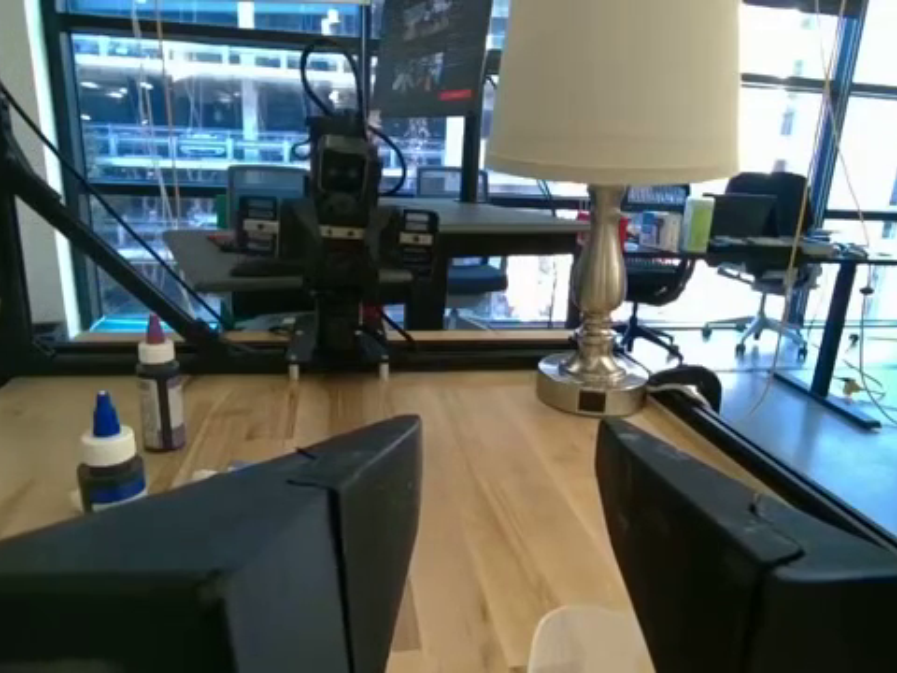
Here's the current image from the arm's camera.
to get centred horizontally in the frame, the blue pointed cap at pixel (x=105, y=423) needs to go right.
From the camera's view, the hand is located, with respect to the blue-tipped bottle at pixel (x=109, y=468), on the right.
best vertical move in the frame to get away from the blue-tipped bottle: up
